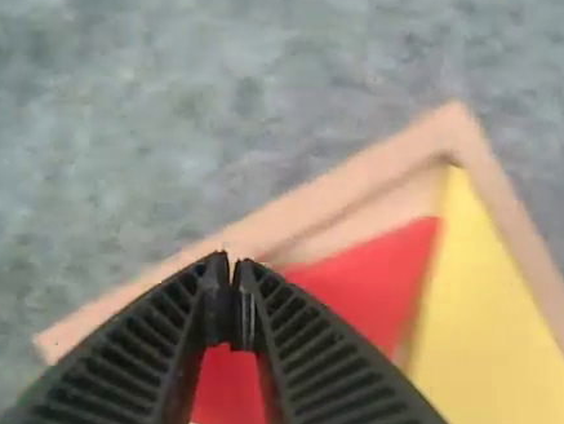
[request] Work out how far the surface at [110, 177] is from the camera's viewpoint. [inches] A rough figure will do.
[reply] Roughly 6 in from the viewpoint.
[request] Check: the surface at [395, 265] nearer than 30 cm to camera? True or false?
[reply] true
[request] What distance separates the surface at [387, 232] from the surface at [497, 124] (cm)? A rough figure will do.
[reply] I'd say 5 cm.
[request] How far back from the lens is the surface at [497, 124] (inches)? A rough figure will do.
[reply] 7 in, roughly.
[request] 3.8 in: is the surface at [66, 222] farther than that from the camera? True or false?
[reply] true
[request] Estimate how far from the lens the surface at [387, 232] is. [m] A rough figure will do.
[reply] It's 0.16 m away.
